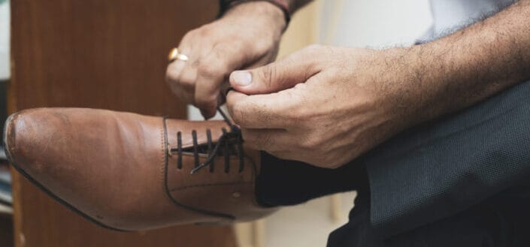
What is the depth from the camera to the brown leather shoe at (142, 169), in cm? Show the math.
Edges: (5, 147), (258, 173)
Actual size parallel to the image plane ≈ 21.5 cm
Size in pixels = √((258 - 5)² + (173 - 147)²) = 254 px
Focal length ≈ 1110 px
Depth = focal length · actual size / size in pixels = 1110 · 21.5 / 254 = 94.0 cm
